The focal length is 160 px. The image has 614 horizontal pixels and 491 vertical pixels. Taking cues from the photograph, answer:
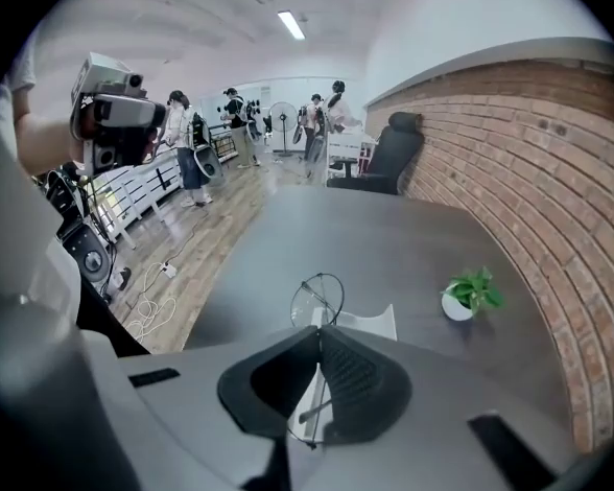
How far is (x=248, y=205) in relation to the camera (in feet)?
6.689

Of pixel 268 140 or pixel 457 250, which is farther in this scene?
pixel 268 140

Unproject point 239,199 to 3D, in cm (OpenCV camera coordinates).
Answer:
(-100.0, -68.7, 219.7)

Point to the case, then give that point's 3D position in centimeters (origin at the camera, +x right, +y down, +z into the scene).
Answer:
(362,324), at (8.0, 11.5, 20.4)

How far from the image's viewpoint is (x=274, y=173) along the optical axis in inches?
118.39

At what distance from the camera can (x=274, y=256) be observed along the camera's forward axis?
312 millimetres

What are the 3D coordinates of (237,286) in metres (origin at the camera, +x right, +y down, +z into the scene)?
(-0.123, 0.072, 0.260)

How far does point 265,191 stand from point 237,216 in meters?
0.735

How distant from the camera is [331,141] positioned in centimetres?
152.6

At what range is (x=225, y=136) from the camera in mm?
3727

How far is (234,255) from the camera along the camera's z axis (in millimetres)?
315

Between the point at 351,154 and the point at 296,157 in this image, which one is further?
the point at 296,157

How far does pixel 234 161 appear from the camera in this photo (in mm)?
4059

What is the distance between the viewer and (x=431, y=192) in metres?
0.805

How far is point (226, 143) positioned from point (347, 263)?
524.3cm

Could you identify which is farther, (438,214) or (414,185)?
(414,185)

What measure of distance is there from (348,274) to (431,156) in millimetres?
1119

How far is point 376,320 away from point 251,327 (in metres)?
0.184
